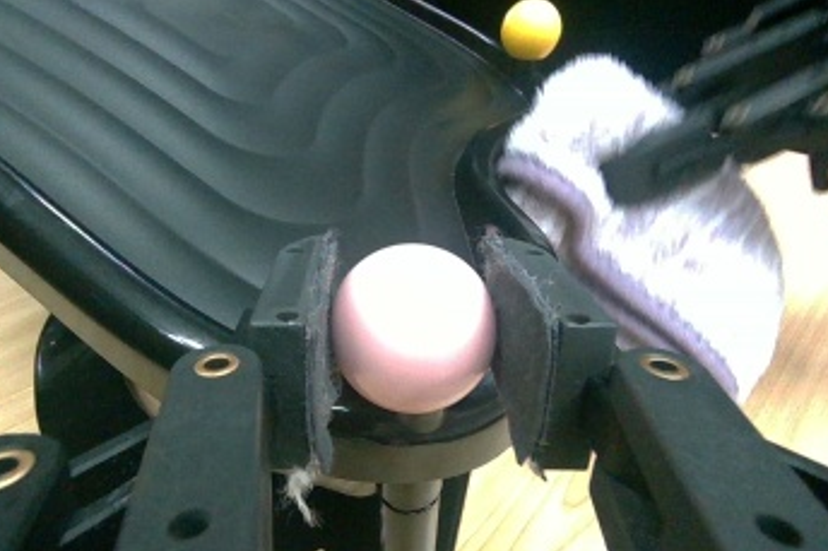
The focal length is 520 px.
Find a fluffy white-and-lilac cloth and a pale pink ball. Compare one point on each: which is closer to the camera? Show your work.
Fluffy white-and-lilac cloth: pixel (655, 229), depth ~ 19.3 cm
Pale pink ball: pixel (410, 326), depth ~ 8.9 cm
Compare the depths: 8.9 < 19.3
Answer: pale pink ball
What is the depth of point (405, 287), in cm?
9.3
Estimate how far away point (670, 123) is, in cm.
18.7
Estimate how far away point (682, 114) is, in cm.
19.0
